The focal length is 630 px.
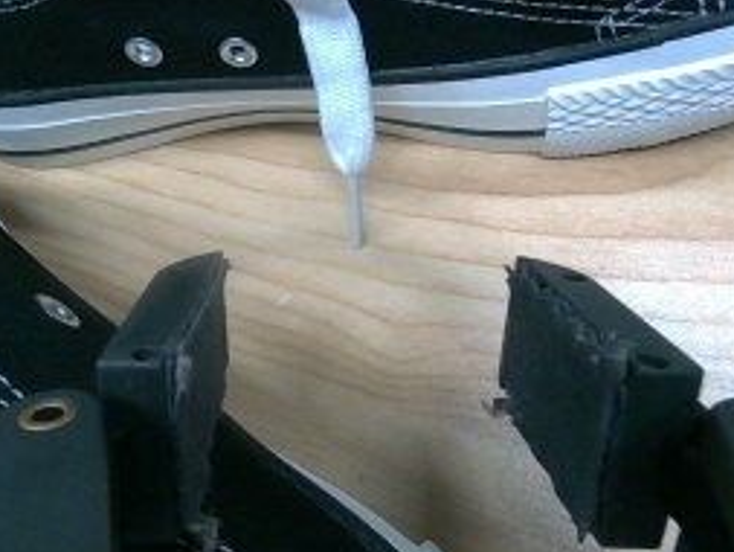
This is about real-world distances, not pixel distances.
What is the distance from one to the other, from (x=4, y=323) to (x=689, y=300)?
13.5cm

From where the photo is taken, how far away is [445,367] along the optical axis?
0.14 metres

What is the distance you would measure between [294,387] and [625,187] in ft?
0.30

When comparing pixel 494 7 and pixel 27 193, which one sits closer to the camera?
pixel 494 7

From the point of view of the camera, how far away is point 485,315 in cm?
14.5

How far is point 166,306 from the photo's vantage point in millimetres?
81

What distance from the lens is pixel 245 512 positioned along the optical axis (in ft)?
0.26

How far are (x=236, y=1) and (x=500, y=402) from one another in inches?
3.85

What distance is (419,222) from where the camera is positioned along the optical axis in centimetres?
15.8

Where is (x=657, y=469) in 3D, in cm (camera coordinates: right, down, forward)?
(3.1, 2.1, 7.1)

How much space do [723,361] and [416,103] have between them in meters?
0.09

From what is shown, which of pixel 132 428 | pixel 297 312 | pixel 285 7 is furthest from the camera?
pixel 297 312

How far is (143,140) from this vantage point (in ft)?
0.56

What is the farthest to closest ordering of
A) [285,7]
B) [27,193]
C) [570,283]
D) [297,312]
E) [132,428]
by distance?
1. [27,193]
2. [297,312]
3. [285,7]
4. [570,283]
5. [132,428]

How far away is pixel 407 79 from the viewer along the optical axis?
5.62 inches

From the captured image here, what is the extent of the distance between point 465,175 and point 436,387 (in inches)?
2.24

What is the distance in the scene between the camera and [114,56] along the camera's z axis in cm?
13.7

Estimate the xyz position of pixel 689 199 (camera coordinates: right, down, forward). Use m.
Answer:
(0.075, -0.018, 0.156)

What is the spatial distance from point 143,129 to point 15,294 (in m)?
0.08

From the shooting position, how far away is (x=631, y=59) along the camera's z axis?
0.14 meters

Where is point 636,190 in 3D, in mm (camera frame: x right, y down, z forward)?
(64, -21, 158)

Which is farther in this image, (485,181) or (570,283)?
(485,181)

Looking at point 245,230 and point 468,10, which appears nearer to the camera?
point 468,10
